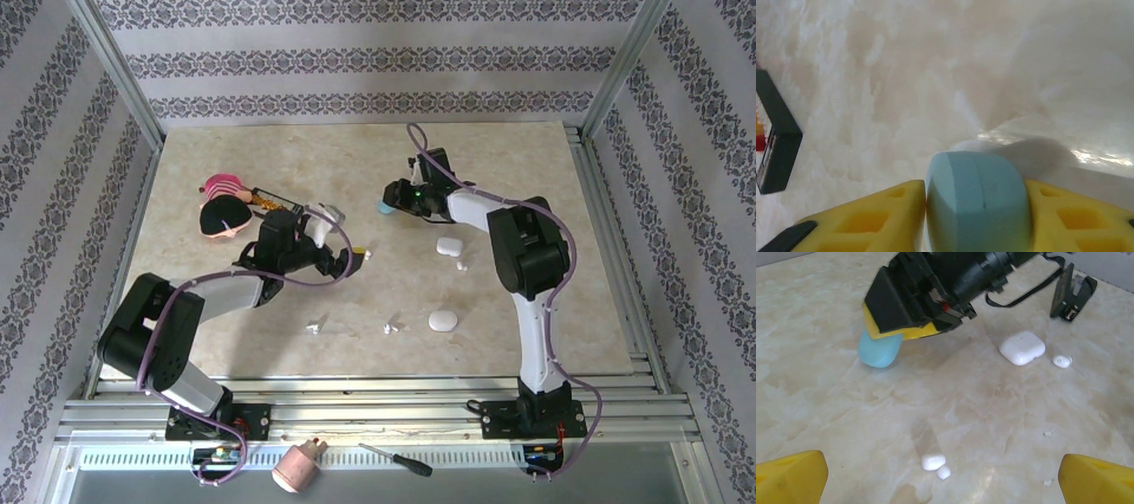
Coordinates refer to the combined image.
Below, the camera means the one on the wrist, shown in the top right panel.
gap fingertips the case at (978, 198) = 1.5 cm
